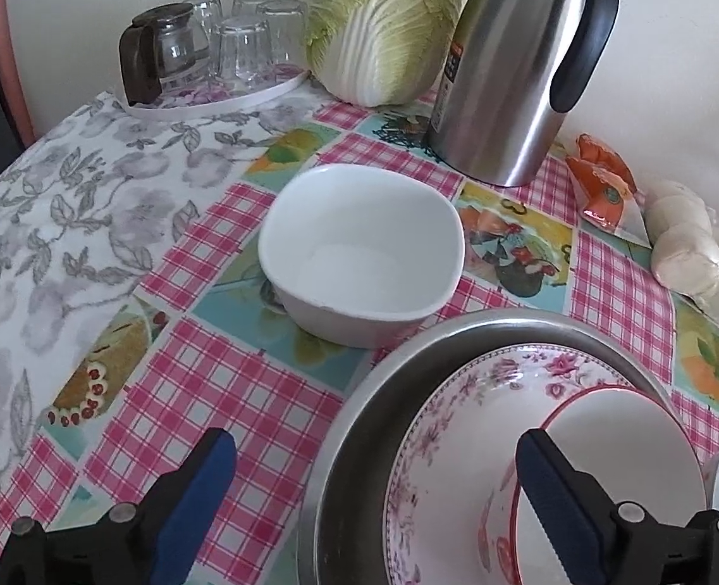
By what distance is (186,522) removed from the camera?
7.0cm

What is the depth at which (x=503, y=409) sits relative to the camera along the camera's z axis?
0.19 metres

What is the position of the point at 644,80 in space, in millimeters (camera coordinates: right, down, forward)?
(352, -281, 338)

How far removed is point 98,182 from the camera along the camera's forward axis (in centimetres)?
30.3

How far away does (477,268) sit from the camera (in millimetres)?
284

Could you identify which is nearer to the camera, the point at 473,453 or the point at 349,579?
the point at 349,579

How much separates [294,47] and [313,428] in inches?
16.78

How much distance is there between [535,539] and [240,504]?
0.502 ft

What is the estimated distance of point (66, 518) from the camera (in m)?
0.15

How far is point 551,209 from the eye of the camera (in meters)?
0.35

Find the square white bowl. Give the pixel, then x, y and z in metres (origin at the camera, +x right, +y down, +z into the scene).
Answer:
(363, 259), at (0.003, -0.023, 0.272)

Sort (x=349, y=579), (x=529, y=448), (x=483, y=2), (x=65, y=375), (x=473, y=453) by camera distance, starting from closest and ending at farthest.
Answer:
1. (x=529, y=448)
2. (x=349, y=579)
3. (x=473, y=453)
4. (x=65, y=375)
5. (x=483, y=2)

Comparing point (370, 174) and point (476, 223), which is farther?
point (476, 223)

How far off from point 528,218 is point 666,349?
179mm

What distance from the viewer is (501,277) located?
0.28m

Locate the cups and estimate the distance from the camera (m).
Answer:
(248, 44), 0.348 m

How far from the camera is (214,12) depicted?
1.306 ft

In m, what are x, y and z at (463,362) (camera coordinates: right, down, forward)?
(0.050, 0.033, 0.179)

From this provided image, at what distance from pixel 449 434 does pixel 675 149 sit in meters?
0.51
